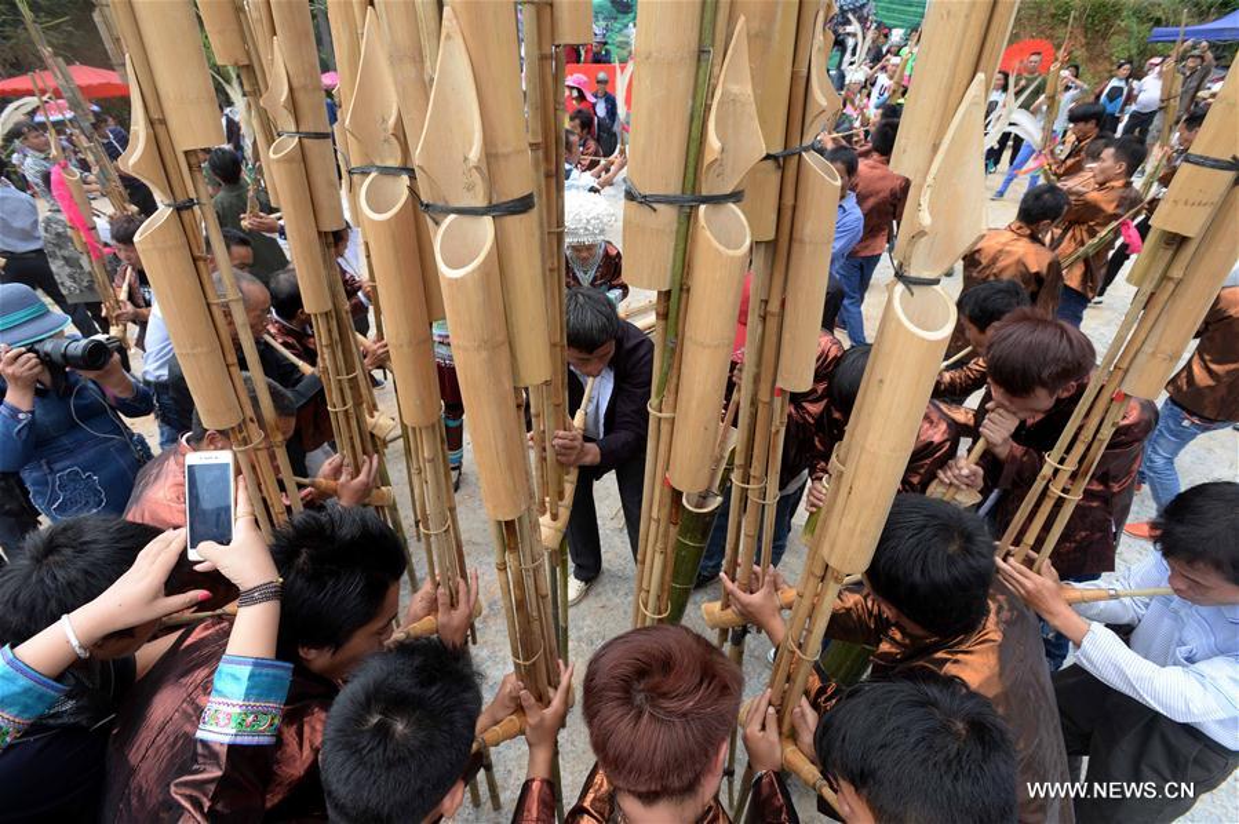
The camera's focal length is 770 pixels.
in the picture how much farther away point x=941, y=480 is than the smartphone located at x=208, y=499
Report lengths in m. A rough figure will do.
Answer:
approximately 0.5m
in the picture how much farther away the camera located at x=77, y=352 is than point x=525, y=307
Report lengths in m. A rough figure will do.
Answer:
approximately 0.7m
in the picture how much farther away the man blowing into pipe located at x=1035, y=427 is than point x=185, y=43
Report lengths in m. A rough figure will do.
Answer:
approximately 0.6m
